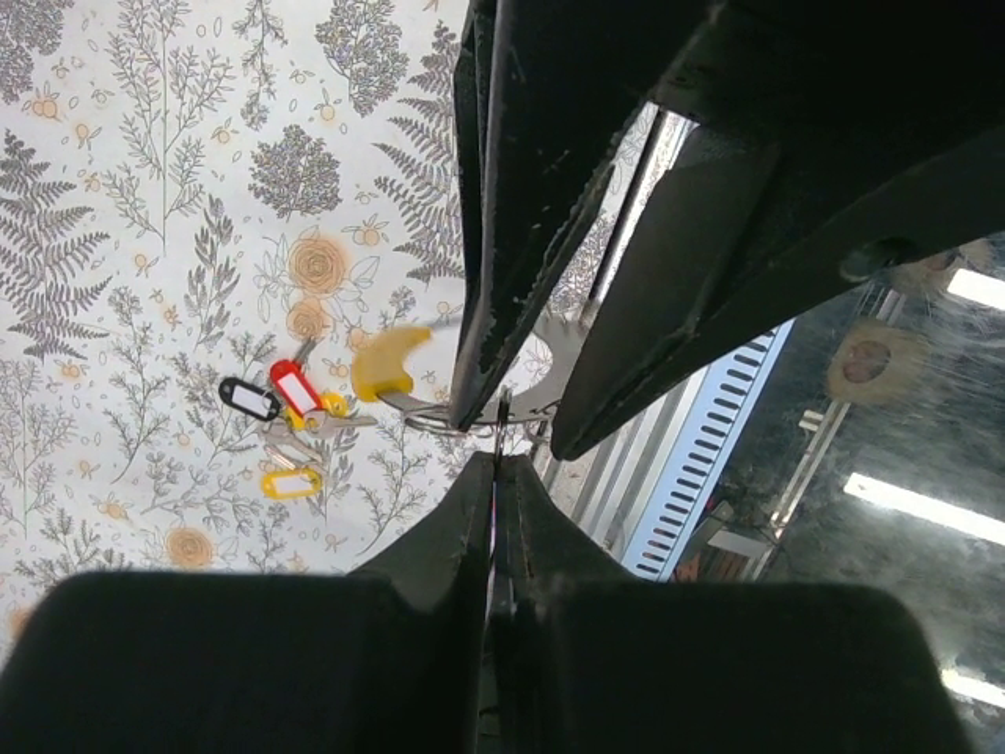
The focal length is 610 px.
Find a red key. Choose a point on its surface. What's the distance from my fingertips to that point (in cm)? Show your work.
Where the fingertips would meet: at (490, 461), depth ≈ 14.9 cm
Red key: at (288, 377), depth ≈ 43.4 cm
Forward = object depth − fingertip depth = 43.4 − 14.9 = 28.5 cm
Right of the fingertips ≈ -15.1 cm
Down from the fingertips ≈ -2.4 cm
Total distance = √(forward² + right² + down²) = √(28.5² + (-15.1)² + (-2.4)²) = 32.3 cm
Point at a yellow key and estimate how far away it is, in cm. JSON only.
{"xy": [302, 483], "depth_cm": 46.3}
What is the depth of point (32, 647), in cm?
3.1
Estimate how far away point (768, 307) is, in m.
0.092
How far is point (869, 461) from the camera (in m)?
0.430
